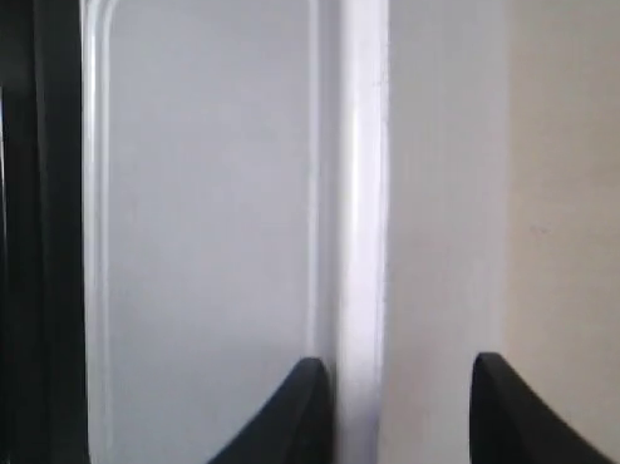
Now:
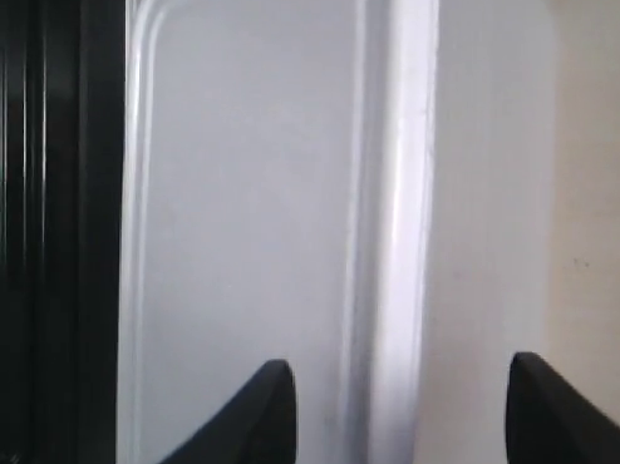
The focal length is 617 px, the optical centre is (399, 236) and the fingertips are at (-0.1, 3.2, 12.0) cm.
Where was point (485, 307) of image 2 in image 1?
[445, 282]
